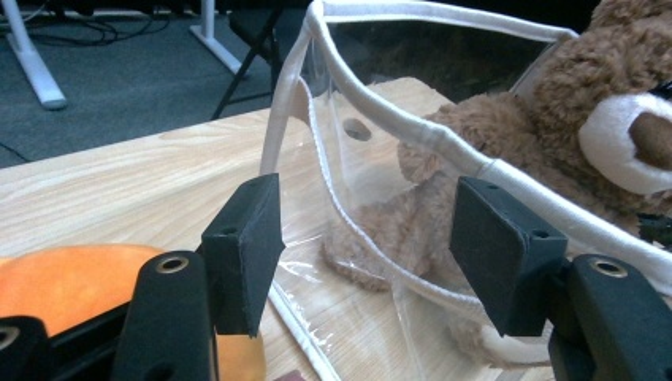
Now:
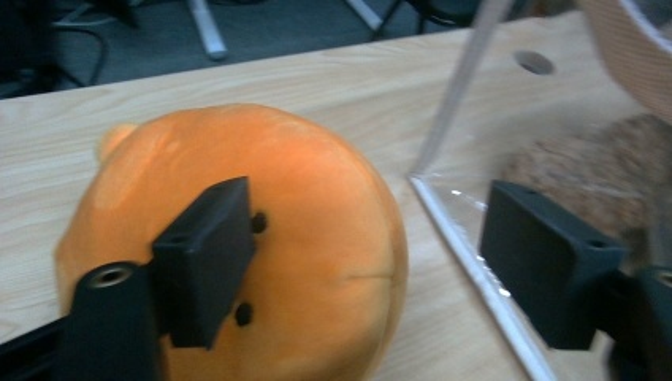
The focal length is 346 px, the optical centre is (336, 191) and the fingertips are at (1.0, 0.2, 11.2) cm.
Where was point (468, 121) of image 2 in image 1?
[299, 193]
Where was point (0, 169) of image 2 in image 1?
out of view
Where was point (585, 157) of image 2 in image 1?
[378, 227]
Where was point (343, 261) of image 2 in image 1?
out of view
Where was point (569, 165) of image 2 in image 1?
[368, 234]
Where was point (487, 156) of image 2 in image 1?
[316, 224]
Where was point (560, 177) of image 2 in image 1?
[362, 245]
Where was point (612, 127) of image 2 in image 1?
[396, 198]
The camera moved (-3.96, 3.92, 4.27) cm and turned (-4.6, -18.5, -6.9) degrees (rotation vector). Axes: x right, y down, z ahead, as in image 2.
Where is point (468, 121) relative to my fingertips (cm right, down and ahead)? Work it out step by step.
In image 1: (299, 193)
Lens distortion: small
Without the rotation = (299, 193) rotated by (4.6, 18.5, 6.9) degrees = (414, 167)
Shift in x = 414 - 468 = -54 px
Pixels from centre = 414 - 336 = 78 px
Depth = (focal length × move right - pixels from centre × move ahead) / shift = (346 × (-3.96) - 78 × 4.27) / (-54) = (-1370.16 - 333.06) / (-54) = -1703.22 / (-54) = 31.5 cm
Right of the camera = (x - centre x) × depth / focal length = (468 - 336) × 31.5 / 346 = 12.0 cm
Down from the camera = (y - centre y) × depth / focal length = (121 - 191) × 31.5 / 346 = -6.4 cm
Offset = (right, down, depth) - fingertips = (12.0, -6.4, 31.5) - (1.0, 0.2, 11.2) = (11.0, -6.6, 20.3) cm
Between the fingers? no
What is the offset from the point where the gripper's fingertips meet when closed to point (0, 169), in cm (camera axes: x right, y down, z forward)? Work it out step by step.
In image 1: out of view, so can't triangulate
Depth ≈ 23.2 cm
Right of the camera ≈ -22.7 cm
Down from the camera ≈ -1.5 cm
Offset = (right, down, depth) - fingertips = (-22.7, -1.5, 23.2) - (1.0, 0.2, 11.2) = (-23.7, -1.7, 12.0) cm
Between the fingers? no
